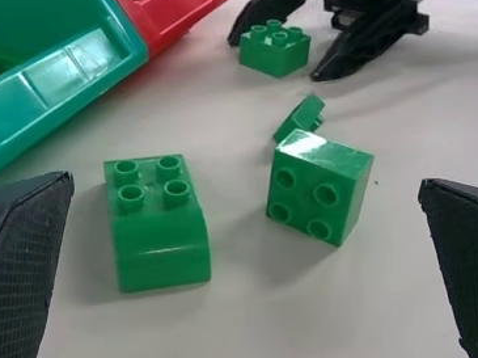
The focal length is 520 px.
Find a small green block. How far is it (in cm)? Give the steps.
Pixel: (274, 50)
Edges: (241, 37), (307, 59)
Size in pixels = √((307 − 241)² + (59 − 37)²) = 70 px
Physical size ≈ 4.3 cm
Distance = focal length × physical size ÷ size in pixels = 520 × 4.3 ÷ 70 = 31.9 cm
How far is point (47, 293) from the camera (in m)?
0.087
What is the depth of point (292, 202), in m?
0.193
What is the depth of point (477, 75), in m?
0.315
